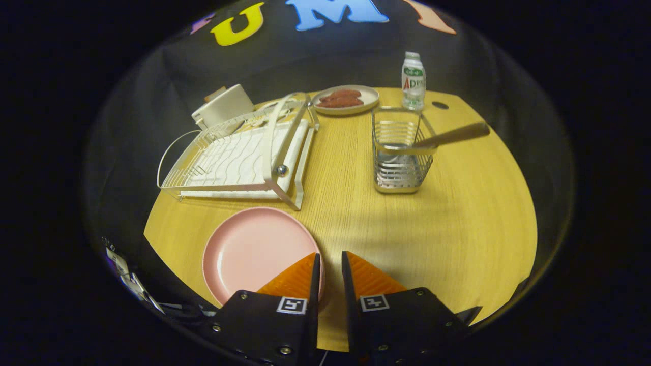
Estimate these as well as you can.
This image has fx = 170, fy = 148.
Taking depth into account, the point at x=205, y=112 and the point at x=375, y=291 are 61.4 cm apart.
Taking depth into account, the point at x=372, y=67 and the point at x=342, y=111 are 33.6 cm apart.
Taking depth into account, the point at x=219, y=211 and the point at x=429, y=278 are 36.0 cm apart.
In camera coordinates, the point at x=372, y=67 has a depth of 44.2 cm.
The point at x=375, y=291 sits 7.6 cm from the camera.
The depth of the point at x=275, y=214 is 21.3 cm.
